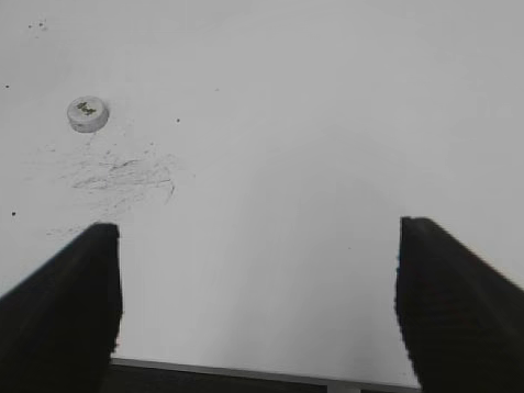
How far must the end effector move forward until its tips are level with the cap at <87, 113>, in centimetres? The cap at <87, 113>: 30 centimetres.
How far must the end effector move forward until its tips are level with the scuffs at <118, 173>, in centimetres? The scuffs at <118, 173>: 26 centimetres.
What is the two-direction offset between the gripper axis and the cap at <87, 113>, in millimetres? You'd move 133 millimetres left and 76 millimetres down.
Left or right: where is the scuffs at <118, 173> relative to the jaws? Left, no doubt.
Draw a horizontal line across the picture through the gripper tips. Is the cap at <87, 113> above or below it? The cap at <87, 113> appears above the gripper tips in the picture.
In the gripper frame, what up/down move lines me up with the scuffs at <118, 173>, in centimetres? It's 11 centimetres down.
